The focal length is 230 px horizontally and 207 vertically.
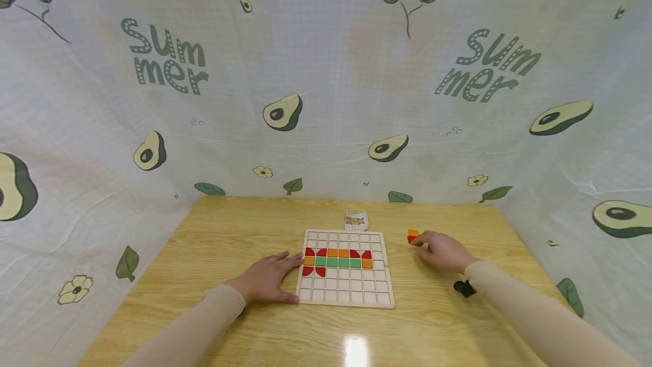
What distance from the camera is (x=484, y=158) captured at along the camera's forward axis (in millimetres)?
614

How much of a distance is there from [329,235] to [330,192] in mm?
163

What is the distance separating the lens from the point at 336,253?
618 mm

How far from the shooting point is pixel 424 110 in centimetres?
51.3

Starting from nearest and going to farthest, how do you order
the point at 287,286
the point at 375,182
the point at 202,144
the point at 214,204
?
the point at 287,286 < the point at 202,144 < the point at 375,182 < the point at 214,204

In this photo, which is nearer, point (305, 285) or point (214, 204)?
point (305, 285)

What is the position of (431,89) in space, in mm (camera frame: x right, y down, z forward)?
(217, -212, 472)

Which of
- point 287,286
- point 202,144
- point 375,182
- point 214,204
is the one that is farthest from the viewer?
point 214,204

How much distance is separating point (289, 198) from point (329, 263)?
0.292 meters

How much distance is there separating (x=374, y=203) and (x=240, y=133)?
0.479 meters

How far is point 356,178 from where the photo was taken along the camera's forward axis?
69.8 centimetres

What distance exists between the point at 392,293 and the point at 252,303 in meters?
0.317

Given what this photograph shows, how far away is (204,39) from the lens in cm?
42.1

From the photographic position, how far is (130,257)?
53.1 centimetres

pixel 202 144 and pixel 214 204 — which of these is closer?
pixel 202 144

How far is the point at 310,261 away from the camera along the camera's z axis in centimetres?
59.9

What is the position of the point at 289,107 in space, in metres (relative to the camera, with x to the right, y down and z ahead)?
(-0.078, -0.187, 0.516)

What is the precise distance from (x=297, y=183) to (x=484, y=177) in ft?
1.784

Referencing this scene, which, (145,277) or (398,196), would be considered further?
(398,196)

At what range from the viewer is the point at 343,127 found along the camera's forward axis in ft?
1.820

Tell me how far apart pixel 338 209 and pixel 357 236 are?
0.411 ft

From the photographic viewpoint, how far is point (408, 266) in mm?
593

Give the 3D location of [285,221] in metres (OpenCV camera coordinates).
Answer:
(-0.122, 0.127, 0.719)
